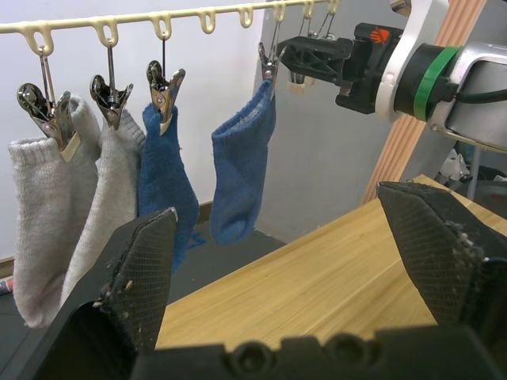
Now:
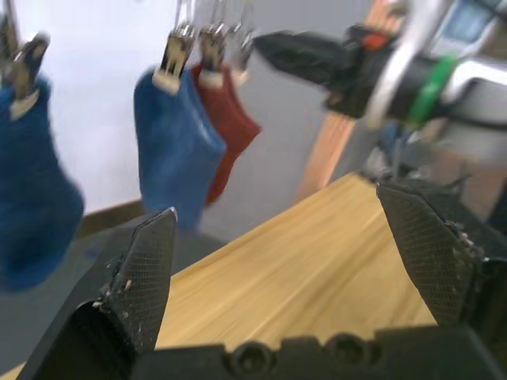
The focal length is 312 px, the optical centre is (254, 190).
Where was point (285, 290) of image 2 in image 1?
[340, 294]
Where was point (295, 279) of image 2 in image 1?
[351, 284]
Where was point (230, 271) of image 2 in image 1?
[286, 272]
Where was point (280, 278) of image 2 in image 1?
[335, 282]
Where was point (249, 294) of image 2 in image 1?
[303, 294]
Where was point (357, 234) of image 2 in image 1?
hidden
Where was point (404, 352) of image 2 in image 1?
on the gripper
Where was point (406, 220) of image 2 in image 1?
on the gripper
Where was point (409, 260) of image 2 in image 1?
on the gripper
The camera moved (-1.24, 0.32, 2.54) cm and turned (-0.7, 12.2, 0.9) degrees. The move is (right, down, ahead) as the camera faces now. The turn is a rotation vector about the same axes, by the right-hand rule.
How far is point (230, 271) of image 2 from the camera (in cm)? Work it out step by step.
Same point in image 1: (286, 272)
Lens distortion: small
Without the rotation = (286, 272) rotated by (0.7, -12.2, -0.9) degrees = (221, 268)
Parallax in x = 221 − 230 = -9 px, too small to triangulate
Estimated depth ≈ 34.7 cm
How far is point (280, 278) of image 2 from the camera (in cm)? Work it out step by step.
Same point in image 1: (335, 282)
Lens distortion: small
Without the rotation = (335, 282) rotated by (0.7, -12.2, -0.9) degrees = (268, 274)
Parallax in x = 268 − 280 = -12 px
Pixels from centre = 268 − 254 = 14 px
Depth = (focal length × move right − pixels from centre × move ahead) / parallax = (312 × (-1.24) − 14 × 2.54) / (-12) = (-386.88 − 35.56) / (-12) = -422.44 / (-12) = 35.2 cm
